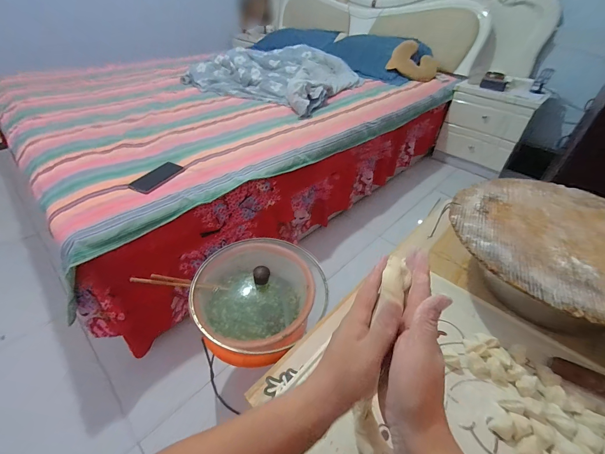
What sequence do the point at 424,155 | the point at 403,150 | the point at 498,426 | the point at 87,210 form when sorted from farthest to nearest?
the point at 424,155 > the point at 403,150 > the point at 87,210 > the point at 498,426

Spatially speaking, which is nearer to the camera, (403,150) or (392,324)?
(392,324)

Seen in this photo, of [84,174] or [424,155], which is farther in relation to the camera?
[424,155]

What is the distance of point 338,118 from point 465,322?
3.473ft

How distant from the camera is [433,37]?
2.00m

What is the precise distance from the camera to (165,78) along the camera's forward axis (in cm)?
164.5

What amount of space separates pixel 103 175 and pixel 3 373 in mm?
796

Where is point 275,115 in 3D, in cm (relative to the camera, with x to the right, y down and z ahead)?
(-12.1, -50.9, 130.3)

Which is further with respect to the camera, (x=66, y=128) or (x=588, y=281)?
(x=66, y=128)

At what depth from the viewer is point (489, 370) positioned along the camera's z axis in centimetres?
42.6

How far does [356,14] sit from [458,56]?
2.959ft

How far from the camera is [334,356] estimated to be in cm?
25.6

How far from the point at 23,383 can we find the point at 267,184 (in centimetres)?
113.2

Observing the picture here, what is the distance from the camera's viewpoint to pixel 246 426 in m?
0.25

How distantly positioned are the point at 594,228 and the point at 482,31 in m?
1.86

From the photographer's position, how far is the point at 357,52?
207.6cm

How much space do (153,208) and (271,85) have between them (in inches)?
41.53

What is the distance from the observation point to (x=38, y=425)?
1.02 meters

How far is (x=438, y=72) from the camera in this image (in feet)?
6.21

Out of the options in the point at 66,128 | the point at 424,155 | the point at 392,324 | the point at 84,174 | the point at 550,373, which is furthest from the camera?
the point at 424,155

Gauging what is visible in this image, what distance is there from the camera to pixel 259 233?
1.10 meters

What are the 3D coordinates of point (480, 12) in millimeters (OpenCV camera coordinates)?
(1129, -1358, 1805)

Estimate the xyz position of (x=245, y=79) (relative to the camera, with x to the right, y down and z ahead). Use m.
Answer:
(-0.311, -0.800, 1.546)
